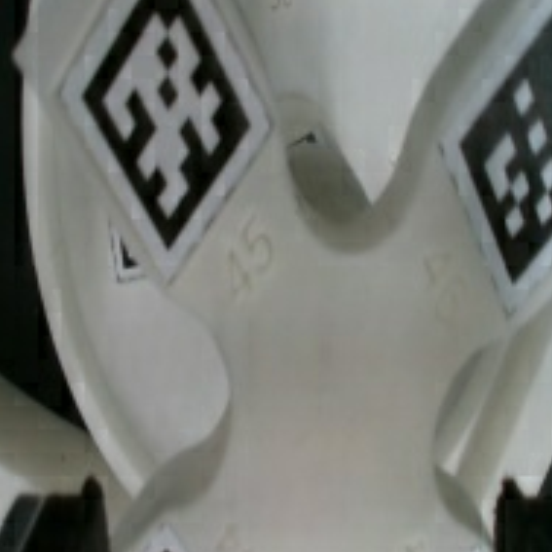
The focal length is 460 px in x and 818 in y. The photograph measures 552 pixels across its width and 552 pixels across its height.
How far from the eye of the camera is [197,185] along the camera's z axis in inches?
3.11

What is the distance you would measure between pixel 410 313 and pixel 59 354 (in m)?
0.150

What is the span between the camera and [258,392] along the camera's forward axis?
87 millimetres

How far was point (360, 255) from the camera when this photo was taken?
83 mm

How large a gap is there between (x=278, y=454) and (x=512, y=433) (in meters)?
0.140

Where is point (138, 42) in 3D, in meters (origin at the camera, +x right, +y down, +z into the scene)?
(-0.022, -0.021, 0.074)

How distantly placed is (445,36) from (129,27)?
0.142 metres

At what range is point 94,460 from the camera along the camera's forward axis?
20.6cm

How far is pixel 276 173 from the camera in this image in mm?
79

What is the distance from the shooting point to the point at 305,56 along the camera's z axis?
7.12 inches

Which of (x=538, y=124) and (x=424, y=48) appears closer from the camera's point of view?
(x=538, y=124)

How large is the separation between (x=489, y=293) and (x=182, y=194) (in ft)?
0.185

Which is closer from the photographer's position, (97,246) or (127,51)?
(127,51)

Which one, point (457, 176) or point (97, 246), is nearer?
point (457, 176)

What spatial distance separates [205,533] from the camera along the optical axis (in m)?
0.092

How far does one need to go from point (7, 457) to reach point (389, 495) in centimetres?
16.5

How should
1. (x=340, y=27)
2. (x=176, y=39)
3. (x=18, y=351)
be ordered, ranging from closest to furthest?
(x=176, y=39) < (x=340, y=27) < (x=18, y=351)

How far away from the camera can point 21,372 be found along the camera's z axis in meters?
0.205

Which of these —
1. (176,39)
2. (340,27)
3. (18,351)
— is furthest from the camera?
(18,351)

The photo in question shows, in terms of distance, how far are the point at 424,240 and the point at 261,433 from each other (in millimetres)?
37

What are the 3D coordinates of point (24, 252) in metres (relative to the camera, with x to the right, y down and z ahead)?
(-0.106, -0.006, 0.195)

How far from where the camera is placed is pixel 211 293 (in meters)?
0.083

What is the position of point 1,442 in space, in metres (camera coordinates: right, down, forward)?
(-0.113, 0.039, 0.191)
